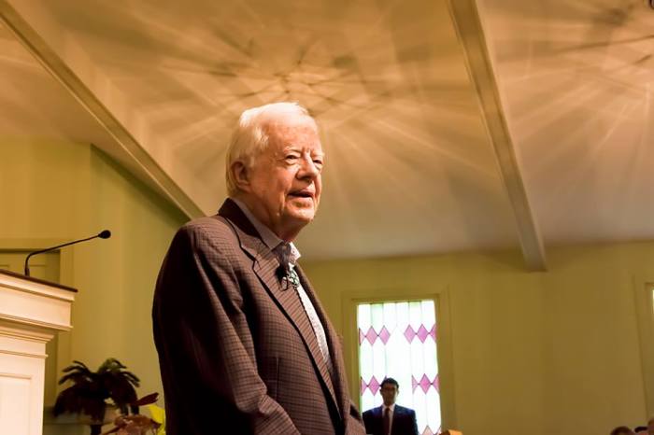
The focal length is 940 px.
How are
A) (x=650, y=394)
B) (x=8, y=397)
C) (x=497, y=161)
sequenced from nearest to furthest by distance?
(x=8, y=397) < (x=497, y=161) < (x=650, y=394)

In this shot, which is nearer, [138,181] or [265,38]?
[265,38]

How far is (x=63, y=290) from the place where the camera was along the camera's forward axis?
439 cm

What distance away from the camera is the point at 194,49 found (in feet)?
18.4

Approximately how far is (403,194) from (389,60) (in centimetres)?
264

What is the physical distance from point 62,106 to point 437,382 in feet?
17.2

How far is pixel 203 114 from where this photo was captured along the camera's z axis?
6.57m

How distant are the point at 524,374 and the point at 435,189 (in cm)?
276

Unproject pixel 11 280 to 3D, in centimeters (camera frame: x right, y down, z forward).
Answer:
(-134, 27, 399)

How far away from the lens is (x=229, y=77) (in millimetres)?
5977

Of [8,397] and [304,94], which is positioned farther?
[304,94]

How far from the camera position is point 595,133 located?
6.78 metres

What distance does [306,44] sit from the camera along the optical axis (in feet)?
18.1

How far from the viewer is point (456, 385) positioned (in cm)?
984

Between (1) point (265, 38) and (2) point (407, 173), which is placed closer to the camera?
(1) point (265, 38)

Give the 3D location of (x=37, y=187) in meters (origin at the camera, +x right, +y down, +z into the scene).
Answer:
(-2.19, -0.23, 7.10)

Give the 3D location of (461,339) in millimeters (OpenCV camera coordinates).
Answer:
(1423, 1294, 9953)

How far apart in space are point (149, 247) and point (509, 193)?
10.0 ft

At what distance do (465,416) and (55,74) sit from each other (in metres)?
5.87

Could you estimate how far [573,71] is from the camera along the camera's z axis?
18.7ft

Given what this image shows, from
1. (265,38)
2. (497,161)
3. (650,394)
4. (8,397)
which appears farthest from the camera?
(650,394)

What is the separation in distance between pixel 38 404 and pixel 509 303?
675 cm

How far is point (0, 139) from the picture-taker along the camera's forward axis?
23.4 feet
